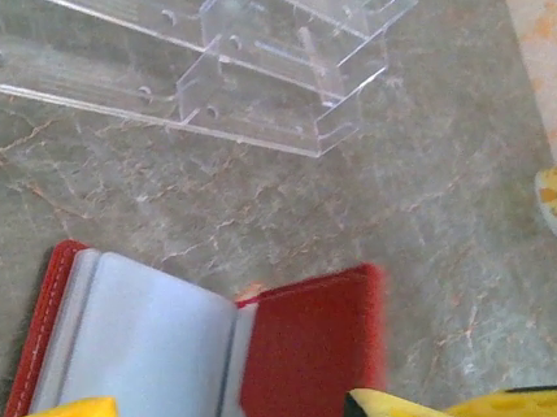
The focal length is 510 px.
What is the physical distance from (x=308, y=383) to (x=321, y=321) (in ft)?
0.066

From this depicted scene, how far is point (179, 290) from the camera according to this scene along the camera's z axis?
0.186 m

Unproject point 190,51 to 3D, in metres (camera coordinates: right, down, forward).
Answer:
(-0.043, -0.075, 0.245)

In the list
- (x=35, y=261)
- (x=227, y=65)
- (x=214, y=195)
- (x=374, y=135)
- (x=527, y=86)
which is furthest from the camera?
(x=527, y=86)

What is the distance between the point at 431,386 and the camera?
319mm

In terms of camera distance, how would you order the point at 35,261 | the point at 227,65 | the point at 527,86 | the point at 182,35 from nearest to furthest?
the point at 35,261
the point at 182,35
the point at 227,65
the point at 527,86

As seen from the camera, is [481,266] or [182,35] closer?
[182,35]

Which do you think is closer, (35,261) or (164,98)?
(35,261)

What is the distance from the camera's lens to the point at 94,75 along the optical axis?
20.0 cm

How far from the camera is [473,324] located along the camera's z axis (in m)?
0.381

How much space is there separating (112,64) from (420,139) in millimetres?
259

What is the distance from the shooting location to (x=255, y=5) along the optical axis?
237 millimetres

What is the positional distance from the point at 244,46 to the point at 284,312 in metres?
0.125

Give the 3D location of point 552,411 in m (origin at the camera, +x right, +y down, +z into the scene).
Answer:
(0.085, 0.064, 0.166)

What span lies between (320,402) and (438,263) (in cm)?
23.6

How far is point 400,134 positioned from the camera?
14.93 inches

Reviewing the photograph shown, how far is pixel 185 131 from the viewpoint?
23.0 cm

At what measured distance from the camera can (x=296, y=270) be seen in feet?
0.848

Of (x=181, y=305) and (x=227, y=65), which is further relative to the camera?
(x=227, y=65)

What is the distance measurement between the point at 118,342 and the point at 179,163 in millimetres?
88

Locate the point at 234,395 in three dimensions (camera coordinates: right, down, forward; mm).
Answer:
(-16, 69, 186)

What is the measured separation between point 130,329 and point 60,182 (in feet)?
0.194

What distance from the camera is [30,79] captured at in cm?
18.0
